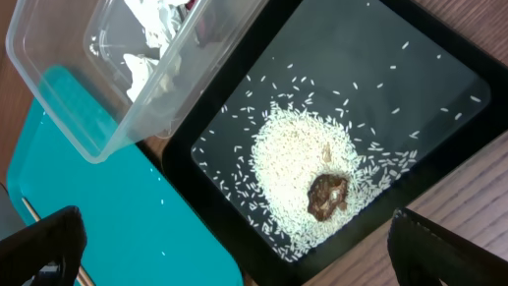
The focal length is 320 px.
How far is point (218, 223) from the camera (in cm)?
35.3
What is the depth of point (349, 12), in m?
0.272
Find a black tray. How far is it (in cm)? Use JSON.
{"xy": [496, 85], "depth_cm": 22.9}
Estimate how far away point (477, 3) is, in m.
0.229
